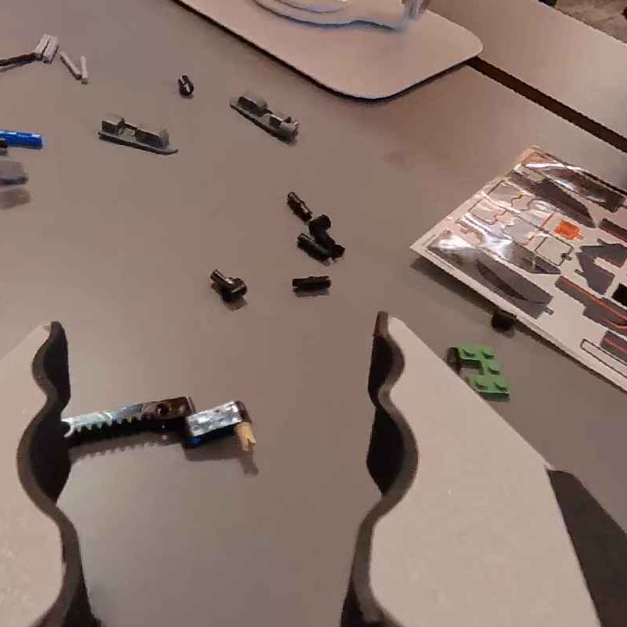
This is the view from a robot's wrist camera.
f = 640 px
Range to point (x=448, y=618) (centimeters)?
About 7.0 cm

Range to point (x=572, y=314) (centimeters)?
About 30.3 cm

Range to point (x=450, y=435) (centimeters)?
About 10.0 cm

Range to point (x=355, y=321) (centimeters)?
About 26.7 cm

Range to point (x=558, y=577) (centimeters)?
About 7.7 cm

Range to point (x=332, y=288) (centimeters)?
About 27.7 cm

